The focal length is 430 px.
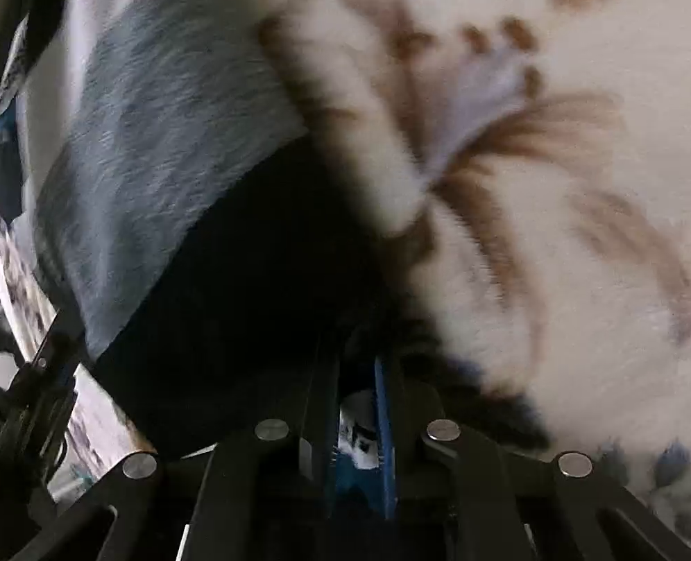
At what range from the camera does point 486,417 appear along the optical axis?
0.105 metres

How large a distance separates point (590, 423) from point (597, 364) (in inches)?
0.67

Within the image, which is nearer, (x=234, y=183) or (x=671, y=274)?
(x=671, y=274)

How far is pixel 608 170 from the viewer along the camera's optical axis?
0.225 ft

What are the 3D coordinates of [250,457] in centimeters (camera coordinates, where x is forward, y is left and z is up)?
(7.4, 1.8, -3.3)

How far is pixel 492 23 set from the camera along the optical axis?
71 millimetres

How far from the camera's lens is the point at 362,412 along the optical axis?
109 mm

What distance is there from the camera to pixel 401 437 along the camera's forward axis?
0.266 feet

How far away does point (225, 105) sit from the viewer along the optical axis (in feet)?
0.317

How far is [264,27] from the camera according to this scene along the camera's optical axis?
103mm

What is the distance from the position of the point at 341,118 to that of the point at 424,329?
5.7cm

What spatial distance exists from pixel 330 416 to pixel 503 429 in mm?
49

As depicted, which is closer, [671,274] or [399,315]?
[671,274]

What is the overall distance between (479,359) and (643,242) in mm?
49

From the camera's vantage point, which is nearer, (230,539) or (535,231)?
(230,539)

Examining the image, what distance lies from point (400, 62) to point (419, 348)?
0.072 metres

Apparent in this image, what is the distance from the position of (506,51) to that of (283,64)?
0.061 metres

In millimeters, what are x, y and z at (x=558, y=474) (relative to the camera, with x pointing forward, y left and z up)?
(68, -39, -38)

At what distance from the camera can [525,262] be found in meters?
0.085

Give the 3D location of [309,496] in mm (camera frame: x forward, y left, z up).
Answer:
(69, 7, -39)

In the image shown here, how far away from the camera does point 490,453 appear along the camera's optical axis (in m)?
0.073
